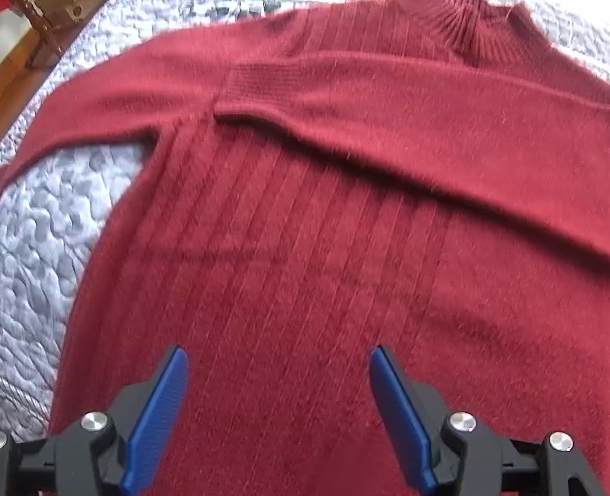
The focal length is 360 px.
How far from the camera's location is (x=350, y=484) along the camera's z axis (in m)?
0.191

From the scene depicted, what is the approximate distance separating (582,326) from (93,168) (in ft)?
1.326

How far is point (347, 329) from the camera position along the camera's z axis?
0.220m

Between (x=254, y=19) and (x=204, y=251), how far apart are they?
261 millimetres

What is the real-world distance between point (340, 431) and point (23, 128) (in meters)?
0.626

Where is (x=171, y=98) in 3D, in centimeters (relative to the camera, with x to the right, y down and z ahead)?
(-11.8, -13.7, 29.0)

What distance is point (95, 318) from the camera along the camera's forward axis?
0.231 m

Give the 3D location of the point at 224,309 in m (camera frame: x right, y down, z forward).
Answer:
(-0.053, 0.041, 0.233)

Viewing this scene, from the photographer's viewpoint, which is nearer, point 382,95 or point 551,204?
point 551,204

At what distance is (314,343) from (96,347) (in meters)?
0.162

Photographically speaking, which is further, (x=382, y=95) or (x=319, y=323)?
(x=382, y=95)

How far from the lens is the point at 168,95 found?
0.955 feet

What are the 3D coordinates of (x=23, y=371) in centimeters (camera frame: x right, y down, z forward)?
(-24.7, 10.7, 23.2)

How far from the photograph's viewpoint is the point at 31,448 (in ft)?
0.193

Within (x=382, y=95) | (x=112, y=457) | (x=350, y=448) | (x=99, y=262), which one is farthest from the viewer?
(x=382, y=95)

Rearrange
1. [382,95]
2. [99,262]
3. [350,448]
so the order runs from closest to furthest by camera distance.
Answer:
[350,448]
[99,262]
[382,95]

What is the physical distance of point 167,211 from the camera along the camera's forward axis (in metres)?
0.254

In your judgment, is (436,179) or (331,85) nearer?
(436,179)

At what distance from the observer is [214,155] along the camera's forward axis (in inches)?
10.58

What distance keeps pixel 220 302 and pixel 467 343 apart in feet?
0.541

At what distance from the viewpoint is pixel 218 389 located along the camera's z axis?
218 mm

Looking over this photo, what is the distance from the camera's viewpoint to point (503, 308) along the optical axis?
0.683 ft

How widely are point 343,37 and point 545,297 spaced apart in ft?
0.922
